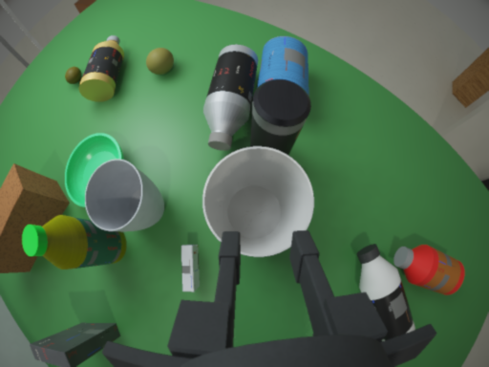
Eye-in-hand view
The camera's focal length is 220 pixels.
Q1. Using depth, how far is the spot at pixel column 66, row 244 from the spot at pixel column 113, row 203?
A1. 0.098 m

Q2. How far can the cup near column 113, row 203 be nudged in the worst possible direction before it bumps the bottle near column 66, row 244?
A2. 0.016 m

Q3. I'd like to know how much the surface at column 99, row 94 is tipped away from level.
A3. 90°

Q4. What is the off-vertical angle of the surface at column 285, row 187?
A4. 10°

